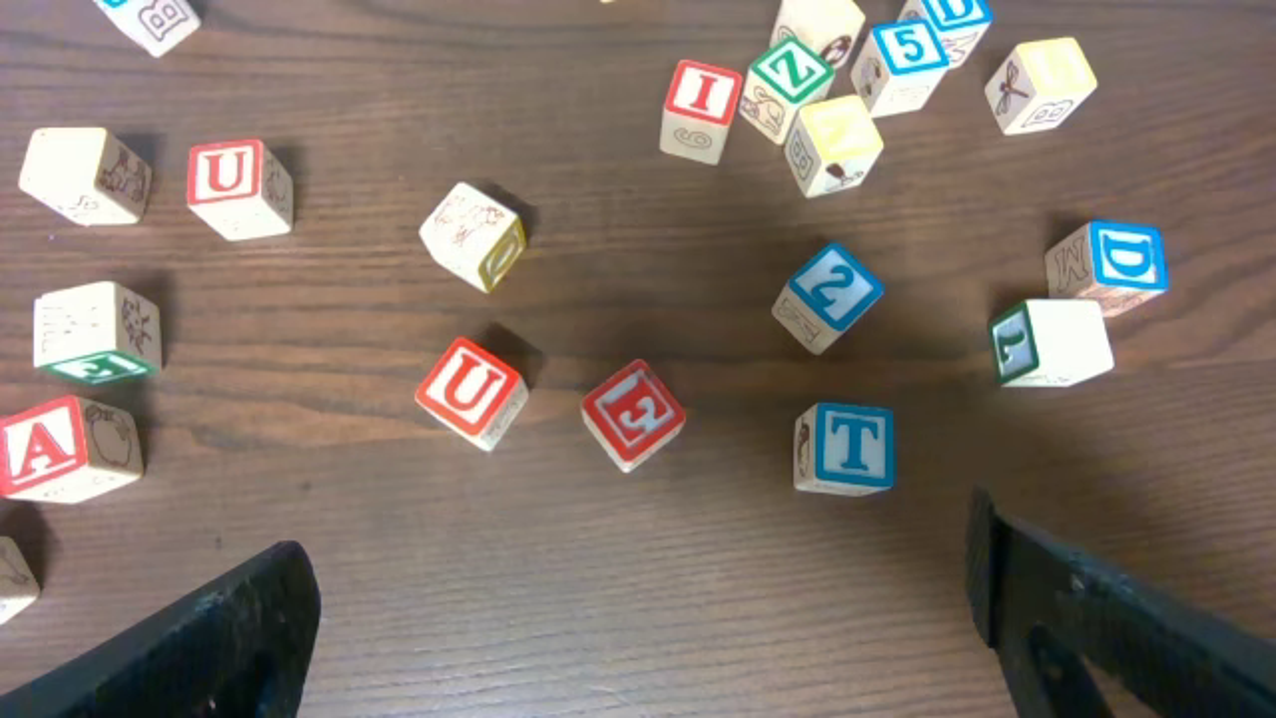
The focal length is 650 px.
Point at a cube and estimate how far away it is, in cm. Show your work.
Position in the image: (86, 176)
Edges: (85, 128), (85, 224)
Apparent span = 224 − 128 = 96 px
Actual span ≈ 4.2 cm
Distance = focal length × actual span ÷ apparent span = 650 × 4.2 ÷ 96 = 28.4 cm
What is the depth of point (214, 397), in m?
0.271
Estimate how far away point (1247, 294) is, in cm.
30.2
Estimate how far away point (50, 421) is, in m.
0.236
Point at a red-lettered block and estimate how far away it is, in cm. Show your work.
Position in the image: (635, 417)
Edges: (607, 382), (659, 448)
Apparent span = √((659 − 607)² + (448 − 382)²) = 84 px
Actual span ≈ 3.2 cm
Distance = focal length × actual span ÷ apparent span = 650 × 3.2 ÷ 84 = 24.8 cm
